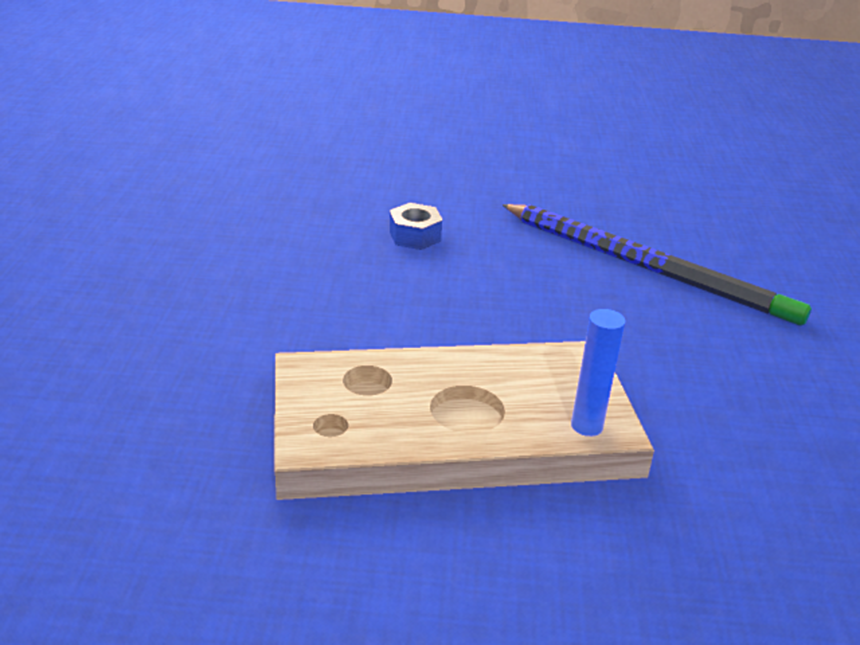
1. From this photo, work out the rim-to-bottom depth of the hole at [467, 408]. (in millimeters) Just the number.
5
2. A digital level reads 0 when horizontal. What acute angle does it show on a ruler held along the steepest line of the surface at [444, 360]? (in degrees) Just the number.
0
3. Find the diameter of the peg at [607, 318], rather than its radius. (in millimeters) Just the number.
9
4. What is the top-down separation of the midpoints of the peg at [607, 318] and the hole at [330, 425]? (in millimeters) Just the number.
74
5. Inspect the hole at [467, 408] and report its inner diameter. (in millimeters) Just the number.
22
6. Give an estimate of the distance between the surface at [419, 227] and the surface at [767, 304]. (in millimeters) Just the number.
135
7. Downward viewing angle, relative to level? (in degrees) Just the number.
34
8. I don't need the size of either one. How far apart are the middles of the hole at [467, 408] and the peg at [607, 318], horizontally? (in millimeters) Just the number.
35
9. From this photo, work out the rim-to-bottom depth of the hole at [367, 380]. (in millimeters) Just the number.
7
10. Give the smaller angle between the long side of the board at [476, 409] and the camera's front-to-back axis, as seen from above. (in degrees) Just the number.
80
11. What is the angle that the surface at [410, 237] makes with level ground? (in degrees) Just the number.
90
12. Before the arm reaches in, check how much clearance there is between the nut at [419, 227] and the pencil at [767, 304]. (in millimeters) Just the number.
34
